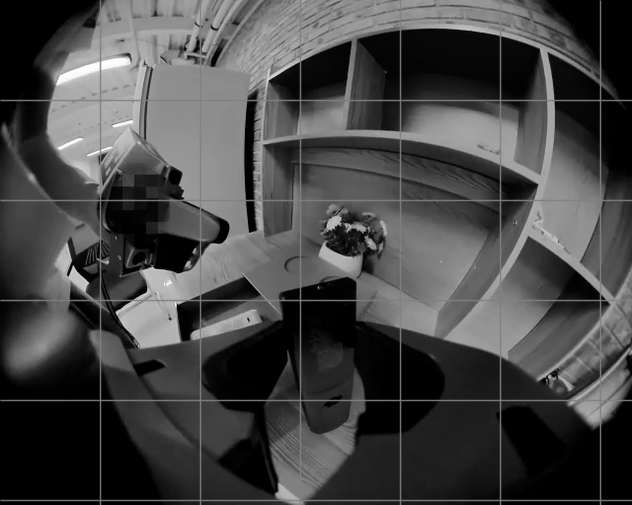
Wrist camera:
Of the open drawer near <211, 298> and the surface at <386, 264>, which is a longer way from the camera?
surface at <386, 264>

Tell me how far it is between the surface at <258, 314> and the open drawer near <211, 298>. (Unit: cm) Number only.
11.5

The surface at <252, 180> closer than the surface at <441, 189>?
nope

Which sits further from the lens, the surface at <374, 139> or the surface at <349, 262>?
surface at <349, 262>

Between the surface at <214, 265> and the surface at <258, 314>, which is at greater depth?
surface at <214, 265>

